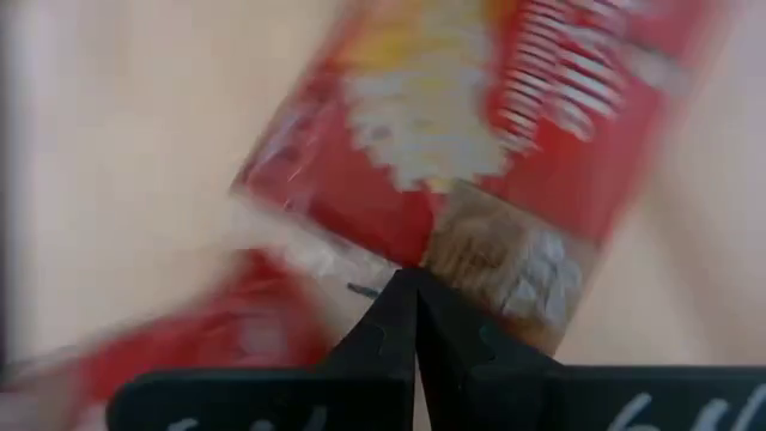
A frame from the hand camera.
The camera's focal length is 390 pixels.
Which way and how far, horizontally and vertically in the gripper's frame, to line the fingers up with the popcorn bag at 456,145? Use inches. 0.4 in right; 1.4 in up.
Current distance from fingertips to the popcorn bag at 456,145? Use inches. Roughly 1.6 in.
